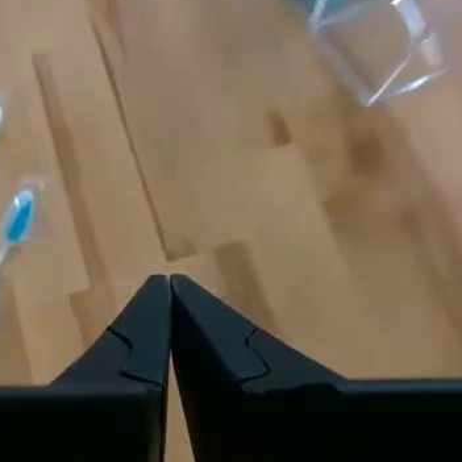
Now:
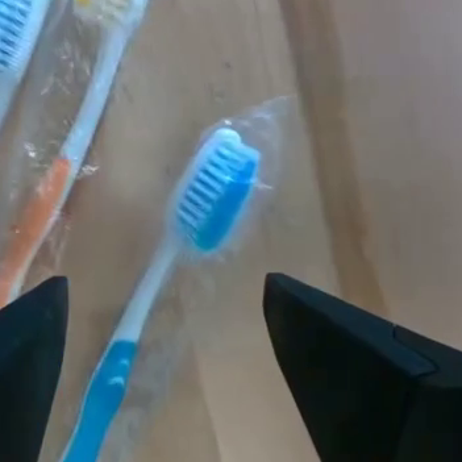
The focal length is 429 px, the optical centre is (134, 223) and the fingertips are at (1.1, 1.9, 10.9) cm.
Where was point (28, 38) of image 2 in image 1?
out of view
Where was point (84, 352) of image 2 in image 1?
out of view
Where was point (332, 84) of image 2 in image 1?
[74, 168]
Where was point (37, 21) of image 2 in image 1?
out of view
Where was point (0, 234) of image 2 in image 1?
out of view
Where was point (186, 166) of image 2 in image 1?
[7, 208]
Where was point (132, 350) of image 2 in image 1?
out of view
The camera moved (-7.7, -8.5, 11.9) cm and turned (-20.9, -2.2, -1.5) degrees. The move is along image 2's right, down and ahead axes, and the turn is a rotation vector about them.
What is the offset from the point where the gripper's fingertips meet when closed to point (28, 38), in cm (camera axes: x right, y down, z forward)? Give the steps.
Match in image 1: out of view, so can't triangulate
Depth ≈ 11.1 cm
Right of the camera = (x - centre x) · depth / focal length = (28 - 134) · 11.1 / 429 = -2.7 cm
Down from the camera = (y - centre y) · depth / focal length = (38 - 223) · 11.1 / 429 = -4.8 cm
Offset = (right, down, depth) - fingertips = (-2.7, -4.8, 11.1) - (1.1, 1.9, 10.9) = (-3.8, -6.7, 0.2) cm
Would the fingertips close on that exact spot? no
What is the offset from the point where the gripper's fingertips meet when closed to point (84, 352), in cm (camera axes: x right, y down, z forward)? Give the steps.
Match in image 1: out of view, so can't triangulate
Depth ≈ 13.4 cm
Right of the camera = (x - centre x) · depth / focal length = (84 - 134) · 13.4 / 429 = -1.6 cm
Down from the camera = (y - centre y) · depth / focal length = (352 - 223) · 13.4 / 429 = 4.0 cm
Offset = (right, down, depth) - fingertips = (-1.6, 4.0, 13.4) - (1.1, 1.9, 10.9) = (-2.7, 2.1, 2.5) cm
Would the fingertips close on that exact spot? no
